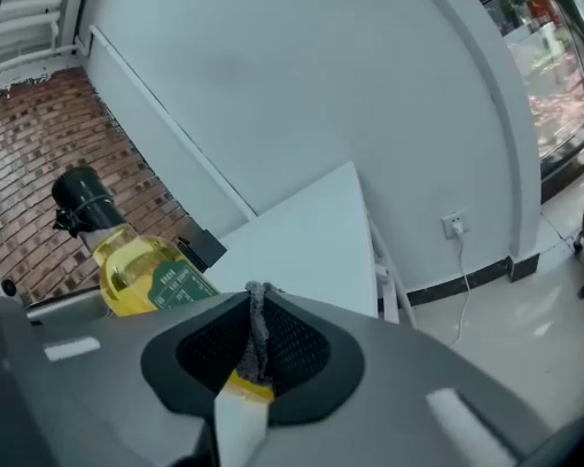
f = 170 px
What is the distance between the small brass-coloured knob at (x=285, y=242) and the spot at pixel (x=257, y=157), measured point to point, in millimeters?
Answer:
can't see any small brass-coloured knob
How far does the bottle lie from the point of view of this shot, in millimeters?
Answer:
roughly 66 mm
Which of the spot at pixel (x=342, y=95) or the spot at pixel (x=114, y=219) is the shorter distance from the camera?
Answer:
the spot at pixel (x=114, y=219)
